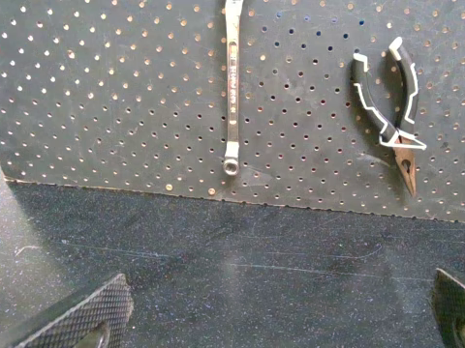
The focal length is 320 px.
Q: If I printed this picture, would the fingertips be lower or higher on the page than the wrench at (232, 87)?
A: lower
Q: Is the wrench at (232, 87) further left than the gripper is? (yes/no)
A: yes
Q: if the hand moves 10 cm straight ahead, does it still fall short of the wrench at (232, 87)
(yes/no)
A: yes
